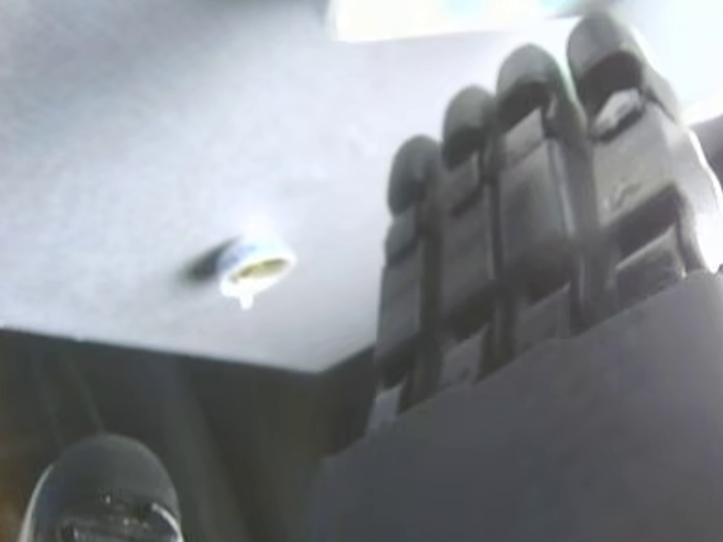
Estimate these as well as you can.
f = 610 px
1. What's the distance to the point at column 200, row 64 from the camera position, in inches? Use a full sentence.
Along the camera's viewing axis, the point at column 200, row 64 is 8.9 inches out.
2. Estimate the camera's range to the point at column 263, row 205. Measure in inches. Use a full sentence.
From where the picture was taken, the point at column 263, row 205 is about 13.3 inches away.
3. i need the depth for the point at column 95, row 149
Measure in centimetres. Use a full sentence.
The distance from the camera to the point at column 95, row 149 is 24.2 centimetres.
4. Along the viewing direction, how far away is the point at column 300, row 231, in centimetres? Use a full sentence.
Measured from the camera, the point at column 300, row 231 is 39.1 centimetres away.
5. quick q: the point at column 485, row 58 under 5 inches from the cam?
no
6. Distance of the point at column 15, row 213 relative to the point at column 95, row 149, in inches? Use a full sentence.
The distance of the point at column 95, row 149 from the point at column 15, row 213 is about 1.7 inches.
